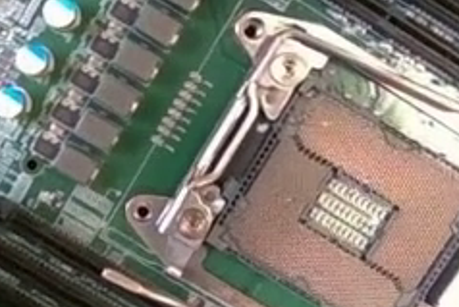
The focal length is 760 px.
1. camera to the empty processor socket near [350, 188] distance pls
199 millimetres
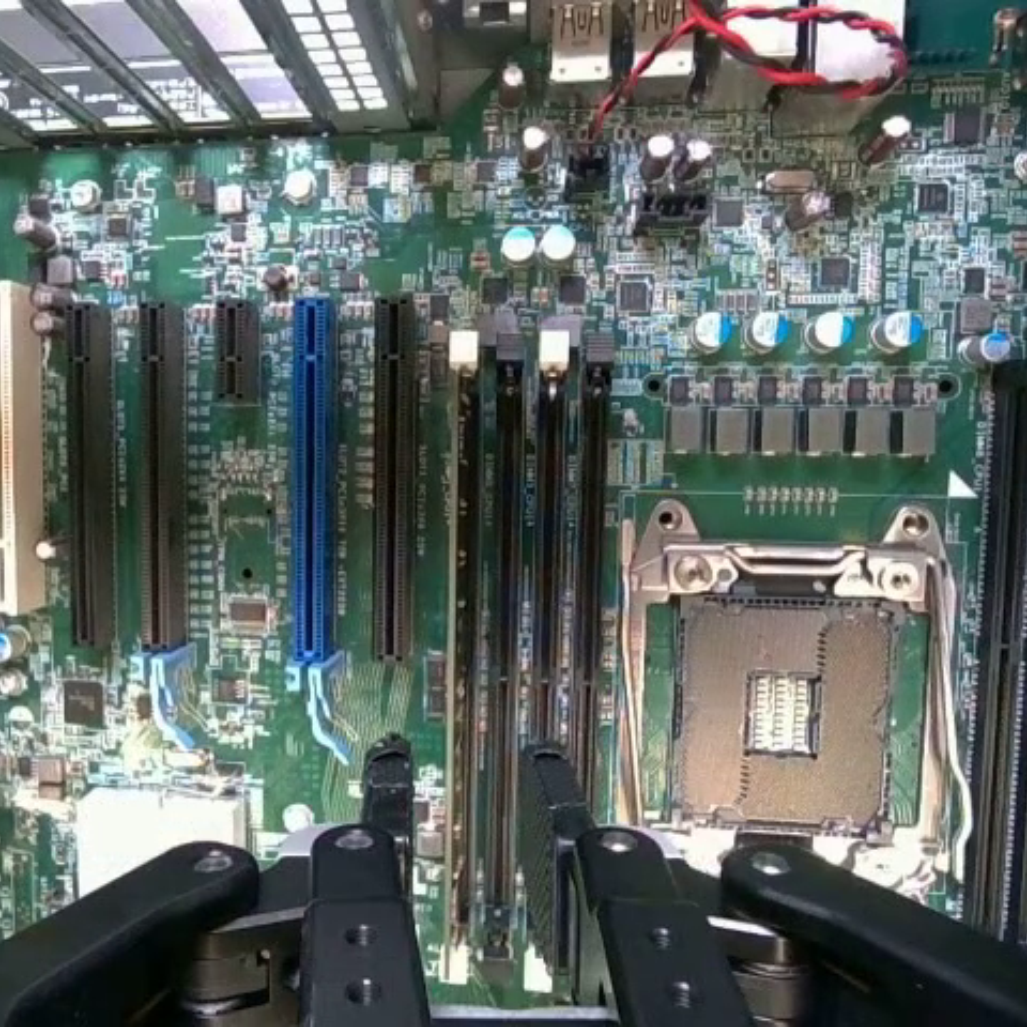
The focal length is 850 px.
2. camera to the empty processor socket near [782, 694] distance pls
201 millimetres
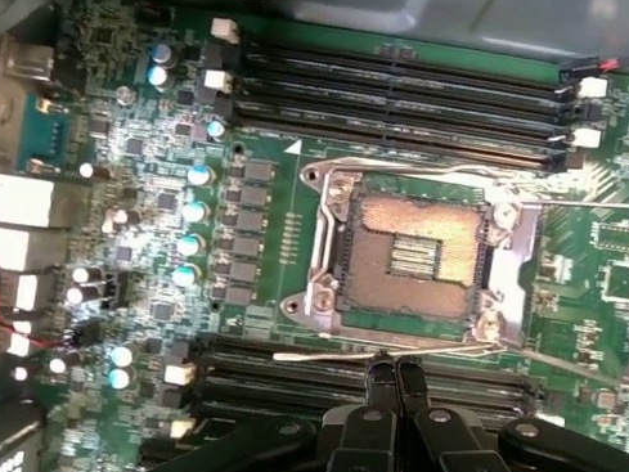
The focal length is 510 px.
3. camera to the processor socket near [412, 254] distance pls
210 millimetres
